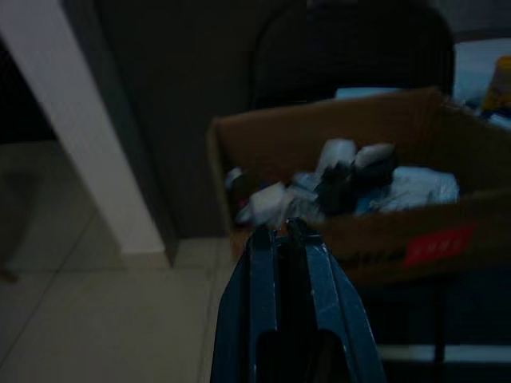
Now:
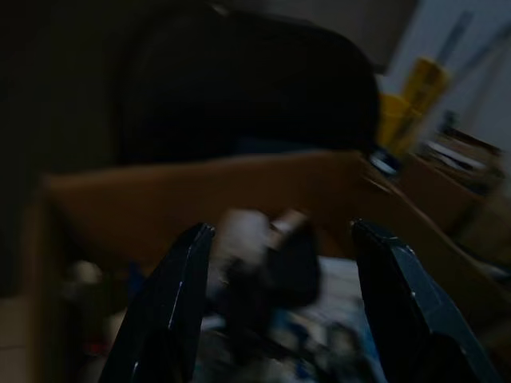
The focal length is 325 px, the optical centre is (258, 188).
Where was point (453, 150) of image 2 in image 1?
out of view
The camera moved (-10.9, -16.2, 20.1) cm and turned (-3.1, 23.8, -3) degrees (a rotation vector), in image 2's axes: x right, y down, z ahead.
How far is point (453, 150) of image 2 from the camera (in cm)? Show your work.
Match in image 1: out of view, so can't triangulate
Depth ≈ 108.9 cm
